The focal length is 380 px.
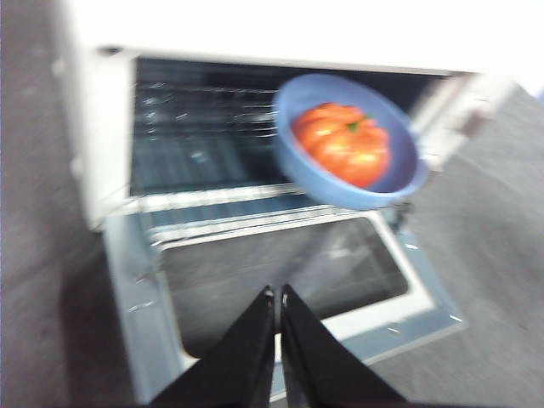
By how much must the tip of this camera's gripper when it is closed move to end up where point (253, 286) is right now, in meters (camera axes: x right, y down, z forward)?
(-0.022, 0.048, 0.220)

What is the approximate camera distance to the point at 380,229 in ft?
1.421

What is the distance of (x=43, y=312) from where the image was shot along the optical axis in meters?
0.282

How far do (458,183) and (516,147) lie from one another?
0.743 ft

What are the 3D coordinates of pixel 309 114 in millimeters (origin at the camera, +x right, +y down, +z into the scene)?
(27, -77, 326)

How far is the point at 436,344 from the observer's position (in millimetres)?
388

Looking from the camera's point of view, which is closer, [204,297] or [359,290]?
[204,297]

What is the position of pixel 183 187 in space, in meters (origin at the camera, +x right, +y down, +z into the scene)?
(-0.089, -0.016, 0.359)

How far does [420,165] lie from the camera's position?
0.333 m

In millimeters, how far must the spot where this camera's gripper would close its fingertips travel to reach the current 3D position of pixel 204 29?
146

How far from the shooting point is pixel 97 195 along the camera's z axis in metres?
0.275

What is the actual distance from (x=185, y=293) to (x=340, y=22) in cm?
23.8

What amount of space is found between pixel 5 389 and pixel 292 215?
0.837 feet

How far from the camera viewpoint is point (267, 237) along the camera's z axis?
0.391m

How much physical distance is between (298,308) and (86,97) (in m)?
0.174

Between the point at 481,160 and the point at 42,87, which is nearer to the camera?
the point at 42,87

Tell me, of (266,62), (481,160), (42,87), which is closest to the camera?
(266,62)

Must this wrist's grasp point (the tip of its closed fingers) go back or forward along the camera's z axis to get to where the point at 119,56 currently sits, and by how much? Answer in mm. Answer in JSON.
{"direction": "forward", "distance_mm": 59}

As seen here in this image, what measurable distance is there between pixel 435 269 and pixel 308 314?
1.303 ft

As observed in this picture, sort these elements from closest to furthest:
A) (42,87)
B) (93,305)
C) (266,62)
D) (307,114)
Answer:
(266,62)
(93,305)
(307,114)
(42,87)

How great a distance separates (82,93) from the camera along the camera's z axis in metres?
0.207

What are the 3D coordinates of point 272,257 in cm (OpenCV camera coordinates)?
(-0.6, 5.2, 37.8)

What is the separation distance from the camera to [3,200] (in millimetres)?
320

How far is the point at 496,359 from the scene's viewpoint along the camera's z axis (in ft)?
1.323

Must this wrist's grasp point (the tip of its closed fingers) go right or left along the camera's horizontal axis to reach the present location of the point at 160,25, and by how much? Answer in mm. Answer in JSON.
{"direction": "left", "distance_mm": 59}

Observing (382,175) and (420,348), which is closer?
(382,175)

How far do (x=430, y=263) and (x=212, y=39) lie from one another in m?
0.363
